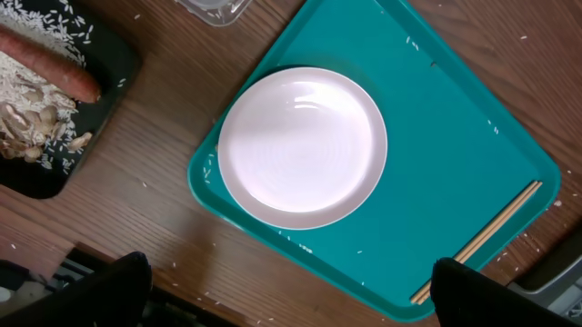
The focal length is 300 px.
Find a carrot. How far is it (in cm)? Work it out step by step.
Position in the image: (55, 68)
Opposite edges: (40, 75), (55, 52)
Size in the image = sqrt((55 - 40)^2 + (75 - 52)^2) = 27 px
Physical size: about 2.4 cm
Depth = focal length * physical size / size in the image = 300 * 2.4 / 27 = 26.7 cm
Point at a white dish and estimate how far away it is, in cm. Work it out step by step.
Position in the image: (304, 140)
Opposite edges: (222, 175), (383, 121)
Size in the image = sqrt((383 - 222)^2 + (175 - 121)^2) = 170 px
Physical size: about 19.1 cm
Depth = focal length * physical size / size in the image = 300 * 19.1 / 170 = 33.7 cm
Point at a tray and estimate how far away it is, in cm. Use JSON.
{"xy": [467, 158], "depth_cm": 37.3}
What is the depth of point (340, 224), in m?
0.384
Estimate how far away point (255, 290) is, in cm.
40.6
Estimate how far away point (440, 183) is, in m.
0.380
